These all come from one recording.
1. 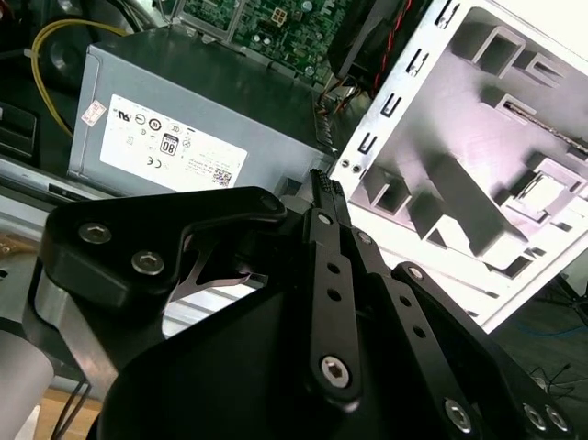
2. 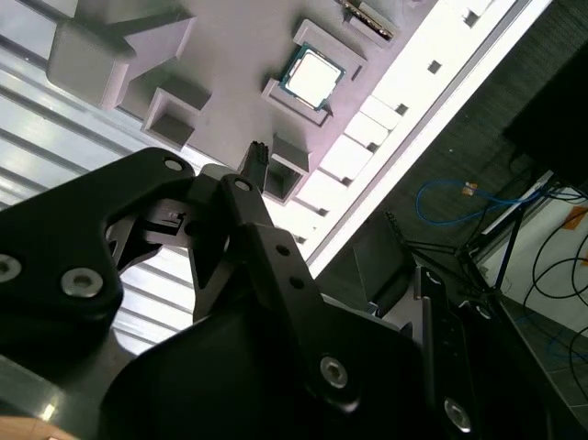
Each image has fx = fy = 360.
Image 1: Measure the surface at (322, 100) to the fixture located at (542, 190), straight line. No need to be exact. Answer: about 0.26 m
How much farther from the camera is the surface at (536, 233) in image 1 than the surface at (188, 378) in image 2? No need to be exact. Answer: 0.36 m
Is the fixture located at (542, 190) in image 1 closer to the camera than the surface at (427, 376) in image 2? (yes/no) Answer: no
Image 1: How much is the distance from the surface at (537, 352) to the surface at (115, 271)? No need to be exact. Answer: about 2.29 m
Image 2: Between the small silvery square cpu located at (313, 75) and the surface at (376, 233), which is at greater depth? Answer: the small silvery square cpu located at (313, 75)
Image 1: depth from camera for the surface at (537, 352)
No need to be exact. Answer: about 1.84 m
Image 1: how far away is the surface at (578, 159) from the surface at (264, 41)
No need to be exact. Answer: about 0.33 m
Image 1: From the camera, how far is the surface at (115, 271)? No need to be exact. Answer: about 0.07 m
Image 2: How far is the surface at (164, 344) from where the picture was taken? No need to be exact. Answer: about 0.06 m
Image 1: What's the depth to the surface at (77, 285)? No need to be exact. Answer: about 0.07 m
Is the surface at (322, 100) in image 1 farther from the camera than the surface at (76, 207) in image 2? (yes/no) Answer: yes
